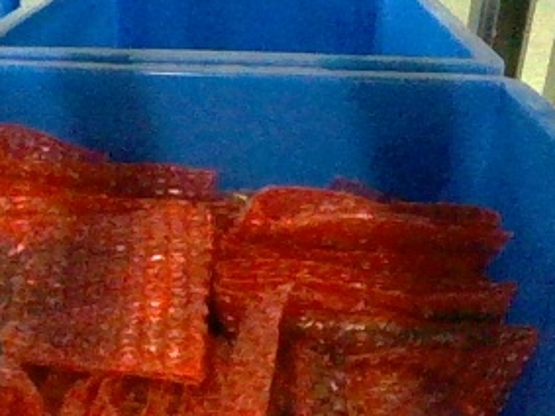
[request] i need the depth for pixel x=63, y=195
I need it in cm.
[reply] About 42.4 centimeters
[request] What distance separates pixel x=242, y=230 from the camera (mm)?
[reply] About 392 millimeters
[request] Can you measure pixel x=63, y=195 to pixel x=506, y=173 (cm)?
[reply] About 24.1 centimeters
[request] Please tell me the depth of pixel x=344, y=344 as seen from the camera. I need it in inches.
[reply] About 14.5 inches
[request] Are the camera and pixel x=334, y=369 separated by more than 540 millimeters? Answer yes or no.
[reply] No
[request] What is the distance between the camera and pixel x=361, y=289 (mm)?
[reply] About 379 millimeters
